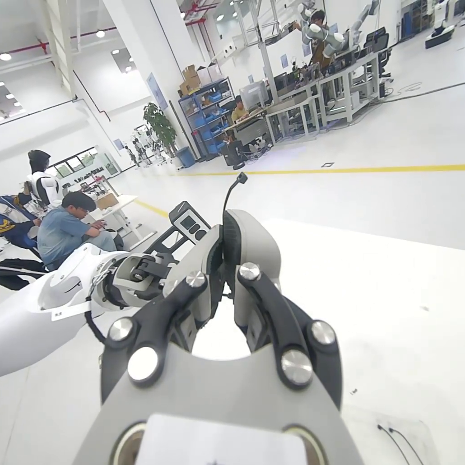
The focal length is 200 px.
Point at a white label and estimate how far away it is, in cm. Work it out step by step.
Pixel: (177, 446)
Edges: (141, 445), (303, 445)
Apparent size = 303 - 141 = 162 px
Real size: about 3.5 cm
Depth = focal length * real size / apparent size = 200 * 3.5 / 162 = 4.3 cm
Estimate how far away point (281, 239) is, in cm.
70.7
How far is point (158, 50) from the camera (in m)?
4.36
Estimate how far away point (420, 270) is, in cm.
43.7
